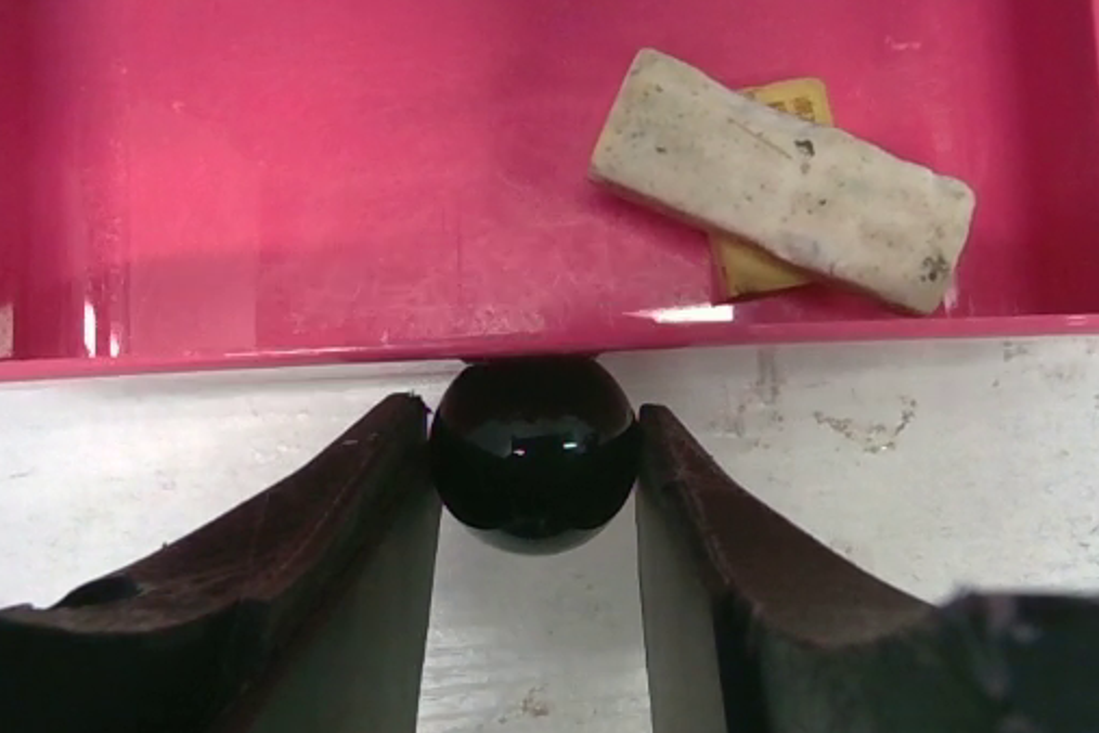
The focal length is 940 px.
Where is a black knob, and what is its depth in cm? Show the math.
Location: (534, 432)
Edges: (535, 361), (535, 551)
Size in pixels = 551 − 361 = 190 px
True size ≈ 2.8 cm
Depth = focal length × true size / size in pixels = 940 × 2.8 / 190 = 13.9 cm
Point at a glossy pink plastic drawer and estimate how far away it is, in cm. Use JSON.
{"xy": [280, 31], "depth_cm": 17.0}
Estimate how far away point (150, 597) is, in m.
0.072
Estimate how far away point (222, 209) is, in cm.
17.1
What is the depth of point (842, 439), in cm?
18.1
